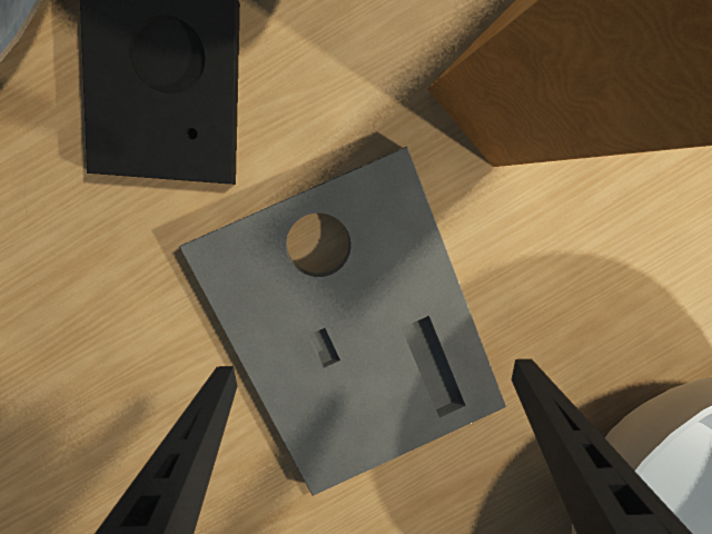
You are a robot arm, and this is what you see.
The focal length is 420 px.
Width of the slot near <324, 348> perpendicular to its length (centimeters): 0.9
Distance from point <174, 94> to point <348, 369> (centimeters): 13.6
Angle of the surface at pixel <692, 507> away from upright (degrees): 90
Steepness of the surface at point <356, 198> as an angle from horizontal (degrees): 0
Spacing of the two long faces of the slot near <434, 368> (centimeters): 1.4
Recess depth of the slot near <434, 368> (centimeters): 0.7
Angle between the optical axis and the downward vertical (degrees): 13
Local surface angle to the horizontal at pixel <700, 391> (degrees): 67
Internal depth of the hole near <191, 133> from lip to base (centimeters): 0.6
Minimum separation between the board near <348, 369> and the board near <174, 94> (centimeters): 1.4
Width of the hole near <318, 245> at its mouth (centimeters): 2.8
